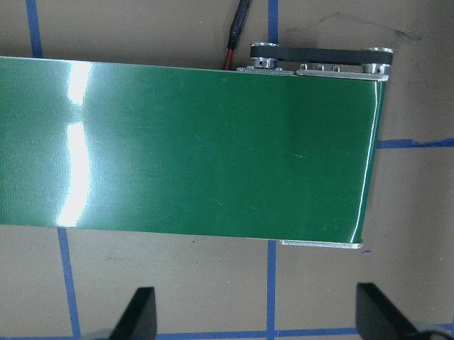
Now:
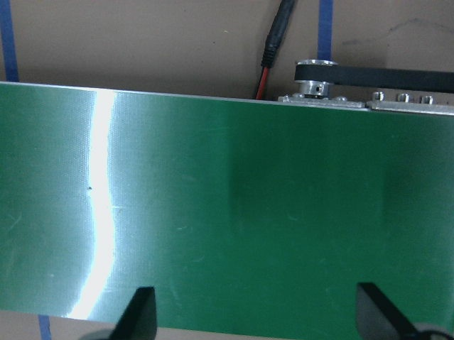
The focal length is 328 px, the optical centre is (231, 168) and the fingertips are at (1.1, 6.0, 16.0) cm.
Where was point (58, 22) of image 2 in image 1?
[72, 15]
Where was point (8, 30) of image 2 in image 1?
[34, 21]
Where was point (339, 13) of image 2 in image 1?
[283, 9]
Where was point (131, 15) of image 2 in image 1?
[129, 10]
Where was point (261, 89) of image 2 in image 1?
[227, 64]
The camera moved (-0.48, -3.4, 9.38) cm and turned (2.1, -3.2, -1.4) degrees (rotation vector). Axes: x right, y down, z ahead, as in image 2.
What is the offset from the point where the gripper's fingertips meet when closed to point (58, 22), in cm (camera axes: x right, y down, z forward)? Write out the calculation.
Same point in image 1: (72, 15)
Lens distortion: small
With the camera's turn undone = (72, 15) rotated by (-2.1, 3.2, 1.4) degrees = (100, 29)
Parallax in x = 100 - 58 = 42 px
Pixels from centre = 100 - 231 = -131 px
Depth = (focal length · move right - pixels from centre · move ahead) / parallax = (328 · (-0.48) - (-131) · 9.38) / 42 = (-157.44 - (-1228.78)) / 42 = 1071.34 / 42 = 25.5 cm
Right of the camera = (x - centre x) · depth / focal length = (58 - 231) · 25.5 / 328 = -13.4 cm
Down from the camera = (y - centre y) · depth / focal length = (22 - 168) · 25.5 / 328 = -11.4 cm
From the fingertips = (right, down, depth) - fingertips = (-13.4, -11.4, 25.5) - (1.1, 6.0, 16.0) = (-14.5, -17.4, 9.5) cm
Between the fingers? no
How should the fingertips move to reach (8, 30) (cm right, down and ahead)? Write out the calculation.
Same point in image 1: (34, 21)
Lens distortion: small
With the camera's turn undone = (34, 21) rotated by (-2.1, 3.2, 1.4) degrees = (64, 35)
Parallax in x = 64 - 8 = 56 px
Pixels from centre = 64 - 231 = -167 px
Depth = (focal length · move right - pixels from centre · move ahead) / parallax = (328 · (-0.48) - (-167) · 9.38) / 56 = (-157.44 - (-1566.46)) / 56 = 1409.02 / 56 = 25.2 cm
Right of the camera ≈ -17.3 cm
Down from the camera ≈ -10.7 cm
From the fingertips = (right, down, depth) - fingertips = (-17.3, -10.7, 25.2) - (1.1, 6.0, 16.0) = (-18.4, -16.7, 9.2) cm
Between the fingers? no
